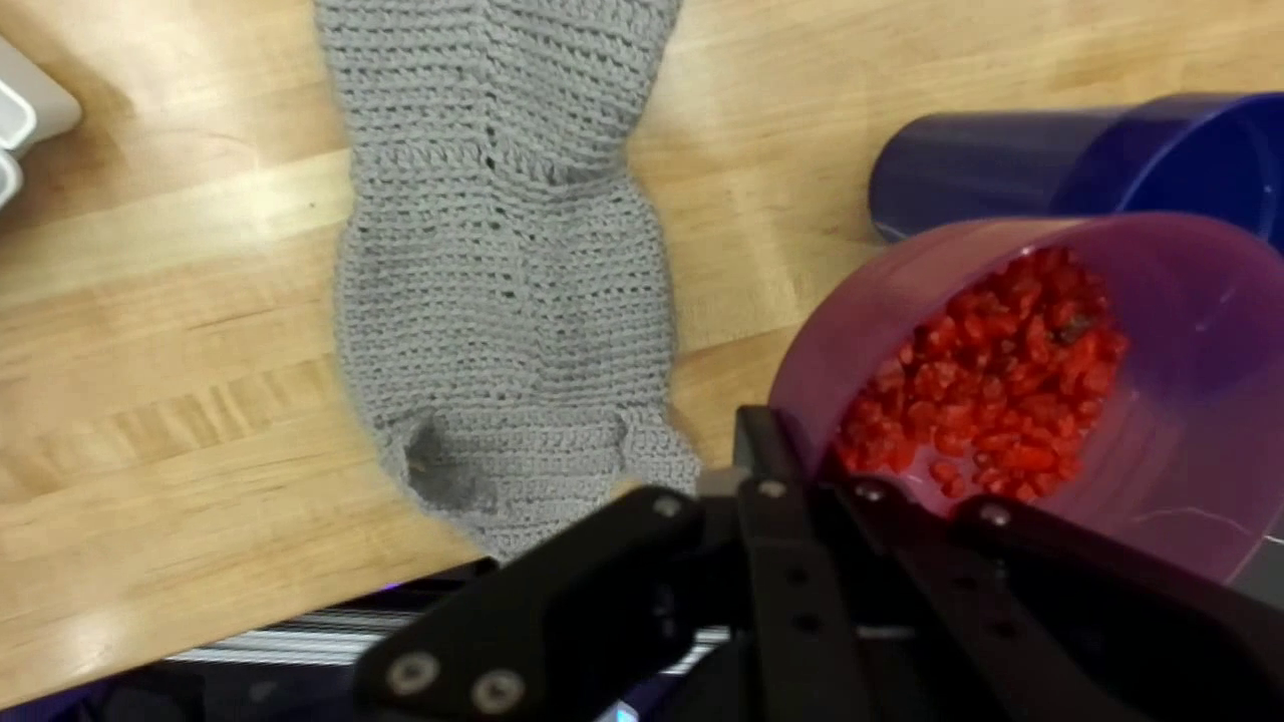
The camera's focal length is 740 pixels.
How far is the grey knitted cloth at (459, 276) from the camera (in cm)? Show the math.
True size ≈ 13.7 cm
Edges: (337, 282), (666, 268)
Size in the image = √((666 − 337)² + (282 − 268)²) = 329 px
Depth = focal length × true size ÷ size in the image = 740 × 13.7 ÷ 329 = 30.8 cm
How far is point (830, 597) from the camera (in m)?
0.090
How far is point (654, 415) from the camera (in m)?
0.351
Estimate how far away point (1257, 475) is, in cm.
18.2
